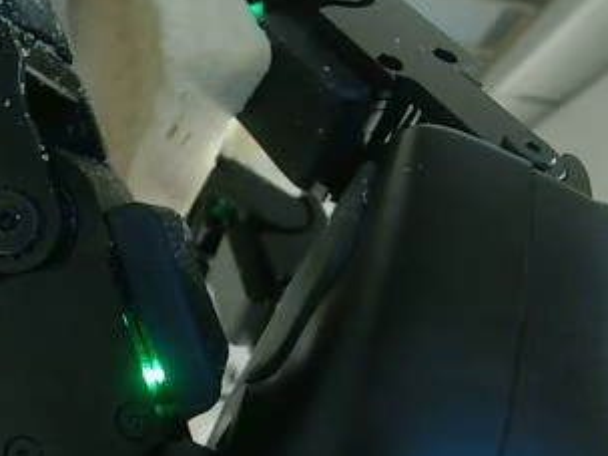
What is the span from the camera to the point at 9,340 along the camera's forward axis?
71mm

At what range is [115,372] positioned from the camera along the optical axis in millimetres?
73

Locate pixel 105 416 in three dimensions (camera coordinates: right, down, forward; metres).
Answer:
(-0.025, 0.024, 0.072)

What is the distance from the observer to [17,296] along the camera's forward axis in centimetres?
7.2

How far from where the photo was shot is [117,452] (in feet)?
0.237

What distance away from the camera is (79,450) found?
0.072 meters

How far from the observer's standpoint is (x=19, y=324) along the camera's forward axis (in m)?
0.072

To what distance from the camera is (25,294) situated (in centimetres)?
7.2

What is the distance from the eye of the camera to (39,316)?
0.236 ft

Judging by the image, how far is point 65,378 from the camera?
72 mm
